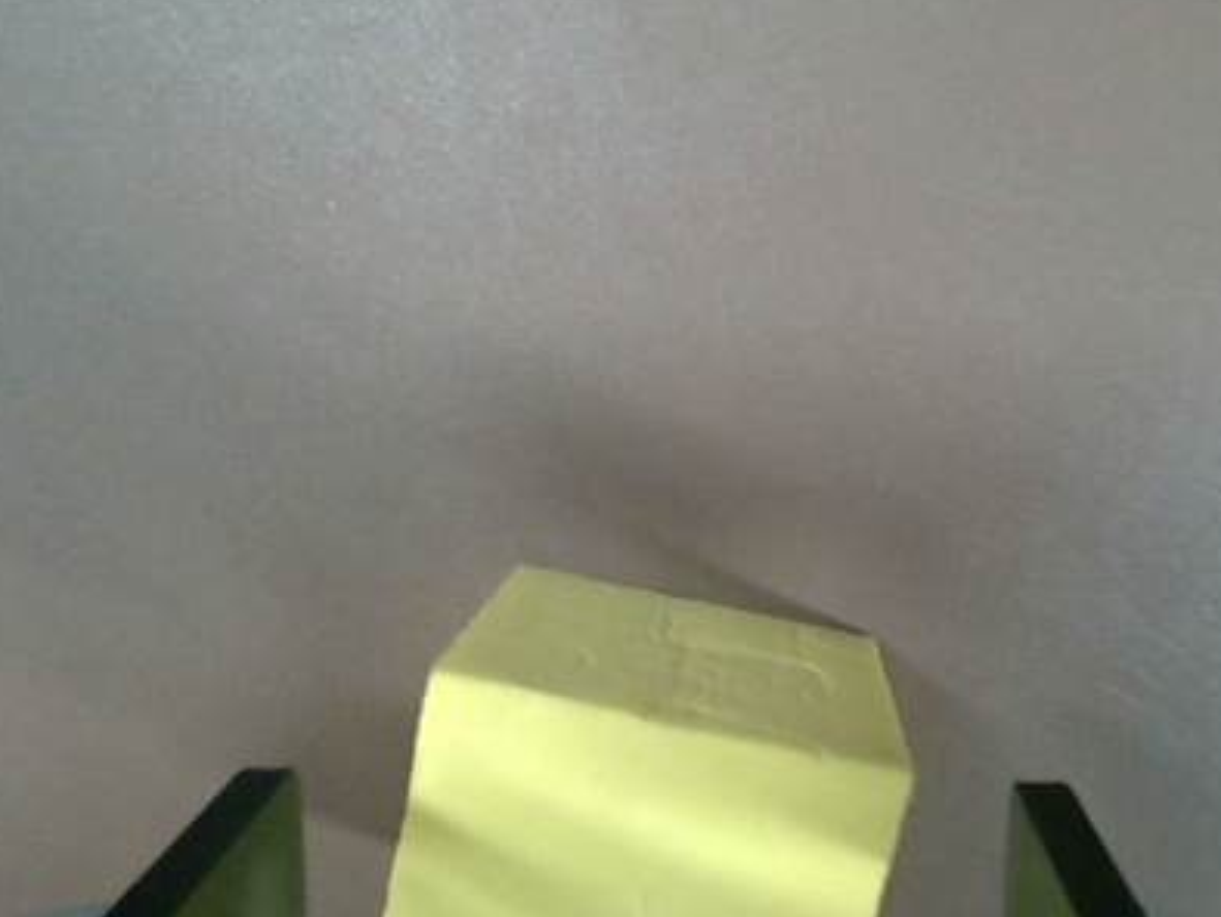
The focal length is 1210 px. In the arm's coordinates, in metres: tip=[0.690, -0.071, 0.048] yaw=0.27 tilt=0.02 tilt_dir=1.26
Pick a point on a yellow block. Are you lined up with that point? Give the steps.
Yellow block: at (636, 872)
Spot straight below the gripper: (656, 842)
Error right in the picture: about -0.002 m
Error up in the picture: about 0.000 m
Picture right, in the arm's axes = (cos(yaw), sin(yaw)) = (cos(0.27), sin(0.27)) = (0.964, 0.267)
Picture up, in the arm's axes = (-sin(yaw), cos(yaw)) = (-0.267, 0.964)
Move = error right * picture right + error up * picture up = -0.002 * (0.964, 0.267) + 0.000 * (-0.267, 0.964) = (-0.002, -0.001) m
New position = tip + move = (0.690, -0.071) + (-0.002, -0.001) = (0.688, -0.072) m
Distance to move = sqrt((-0.002)^2 + (-0.001)^2) = 0.002 m
Lined up (within 0.02 m)? 0.002 < 0.02, so yes
